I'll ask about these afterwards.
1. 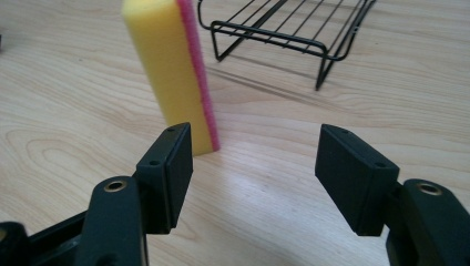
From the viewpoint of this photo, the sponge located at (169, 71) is 0.122 metres away.
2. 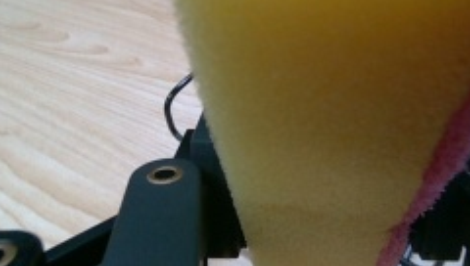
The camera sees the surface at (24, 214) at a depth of 0.263 metres.
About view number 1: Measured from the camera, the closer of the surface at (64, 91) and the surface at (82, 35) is the surface at (64, 91).
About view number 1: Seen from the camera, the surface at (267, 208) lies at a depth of 0.151 metres.
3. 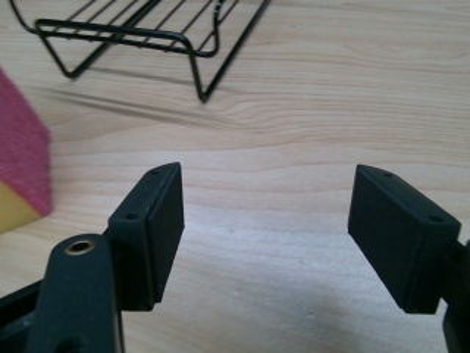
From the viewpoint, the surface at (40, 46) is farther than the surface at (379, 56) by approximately 0.058 metres.
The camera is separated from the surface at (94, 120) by 0.202 metres.
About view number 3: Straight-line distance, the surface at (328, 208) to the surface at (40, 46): 0.270 metres.
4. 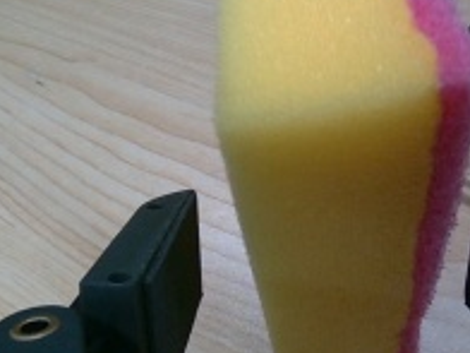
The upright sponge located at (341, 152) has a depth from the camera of 0.058 metres.
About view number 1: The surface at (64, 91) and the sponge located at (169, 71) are 0.189 metres apart.
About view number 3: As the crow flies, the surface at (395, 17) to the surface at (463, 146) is 0.131 metres.
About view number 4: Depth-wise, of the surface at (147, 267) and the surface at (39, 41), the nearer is the surface at (147, 267).
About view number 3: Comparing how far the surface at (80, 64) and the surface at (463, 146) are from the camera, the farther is the surface at (80, 64).
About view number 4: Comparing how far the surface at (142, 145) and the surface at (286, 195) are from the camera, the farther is the surface at (142, 145).
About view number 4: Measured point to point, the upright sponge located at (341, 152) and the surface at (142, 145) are 0.172 metres apart.
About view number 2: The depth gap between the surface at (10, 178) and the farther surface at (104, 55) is 0.063 metres.
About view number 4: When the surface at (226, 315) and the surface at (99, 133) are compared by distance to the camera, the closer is the surface at (226, 315).
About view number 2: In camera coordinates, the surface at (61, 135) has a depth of 0.298 metres.
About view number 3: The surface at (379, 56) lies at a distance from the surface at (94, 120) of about 0.190 metres.
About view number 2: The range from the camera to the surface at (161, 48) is 0.338 metres.
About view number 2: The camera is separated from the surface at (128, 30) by 0.363 metres.
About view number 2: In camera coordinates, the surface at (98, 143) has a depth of 0.286 metres.
